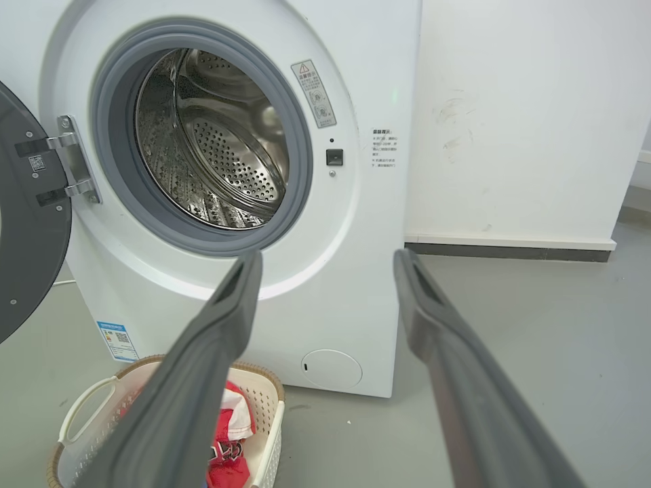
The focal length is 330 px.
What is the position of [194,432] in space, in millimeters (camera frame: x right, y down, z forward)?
(-25, 36, 64)

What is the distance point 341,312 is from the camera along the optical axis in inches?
21.43

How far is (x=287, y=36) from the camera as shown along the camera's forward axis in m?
0.38

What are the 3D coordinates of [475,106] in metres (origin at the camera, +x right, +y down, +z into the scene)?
(0.404, -0.373, 0.894)

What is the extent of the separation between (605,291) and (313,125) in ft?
3.20

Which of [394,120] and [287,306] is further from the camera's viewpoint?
[287,306]

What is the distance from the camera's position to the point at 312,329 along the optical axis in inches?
22.66

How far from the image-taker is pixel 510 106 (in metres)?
0.88

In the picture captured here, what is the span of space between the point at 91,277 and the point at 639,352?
1158 mm

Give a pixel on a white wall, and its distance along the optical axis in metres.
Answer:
(534, 114), 0.879 metres

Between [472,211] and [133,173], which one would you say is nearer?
[133,173]

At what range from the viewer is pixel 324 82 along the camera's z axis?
0.40 m

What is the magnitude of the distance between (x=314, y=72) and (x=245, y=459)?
0.60 meters

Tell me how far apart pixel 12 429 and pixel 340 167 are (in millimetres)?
813

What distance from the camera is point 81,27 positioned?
1.381 feet

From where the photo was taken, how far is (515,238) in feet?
3.45

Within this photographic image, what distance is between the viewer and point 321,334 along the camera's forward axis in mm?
577

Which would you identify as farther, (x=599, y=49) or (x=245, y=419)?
(x=599, y=49)
